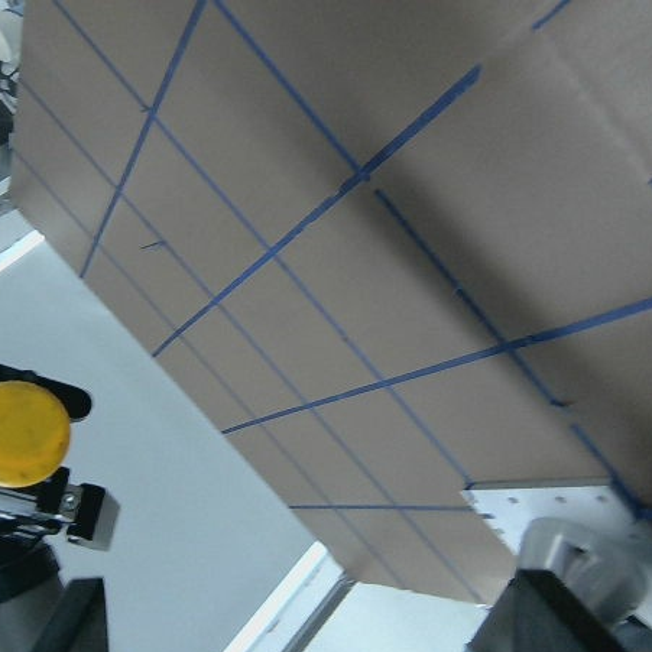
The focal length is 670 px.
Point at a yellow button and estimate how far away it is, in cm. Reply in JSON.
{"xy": [15, 425], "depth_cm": 23.8}
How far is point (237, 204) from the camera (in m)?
0.891
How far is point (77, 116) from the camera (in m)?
1.037
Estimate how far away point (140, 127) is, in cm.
93.2
